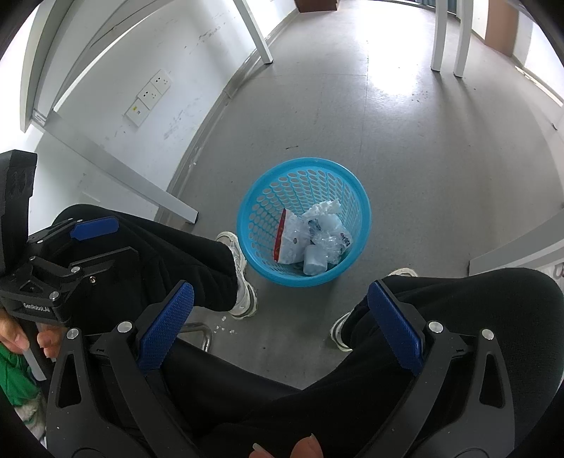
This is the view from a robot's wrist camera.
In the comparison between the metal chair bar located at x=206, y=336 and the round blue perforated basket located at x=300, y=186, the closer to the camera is the round blue perforated basket.
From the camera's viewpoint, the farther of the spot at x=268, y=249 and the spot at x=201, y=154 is the spot at x=201, y=154.
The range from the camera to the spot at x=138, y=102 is 57.7 centimeters.
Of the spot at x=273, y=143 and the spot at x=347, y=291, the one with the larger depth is the spot at x=273, y=143.
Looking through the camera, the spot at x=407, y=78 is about 77.1 centimeters away.
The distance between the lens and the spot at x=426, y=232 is 54.8 centimeters.
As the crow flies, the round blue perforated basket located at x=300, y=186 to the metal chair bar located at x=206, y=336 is 55.4 centimeters.
